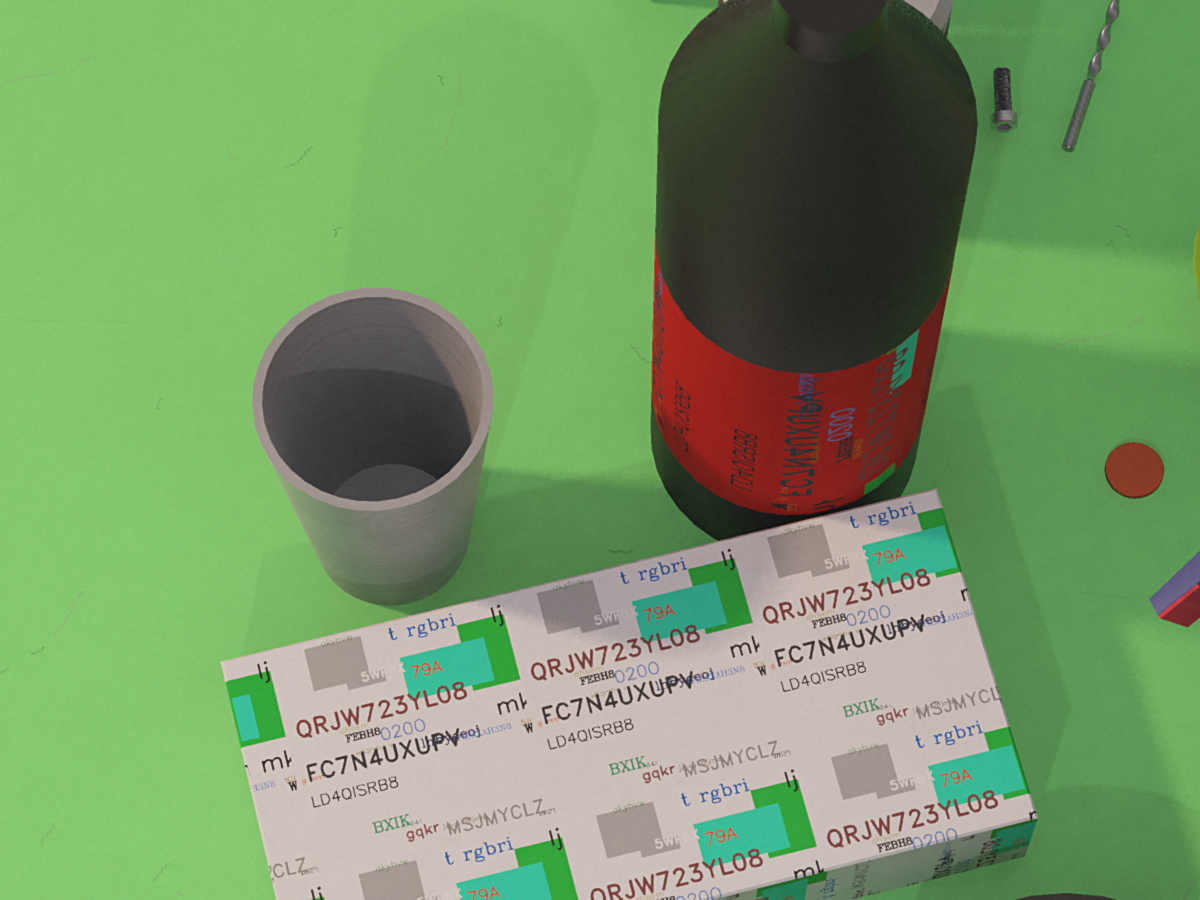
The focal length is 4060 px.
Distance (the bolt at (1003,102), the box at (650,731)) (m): 0.27
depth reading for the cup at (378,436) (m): 1.31
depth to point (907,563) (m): 1.27
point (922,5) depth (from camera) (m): 1.27
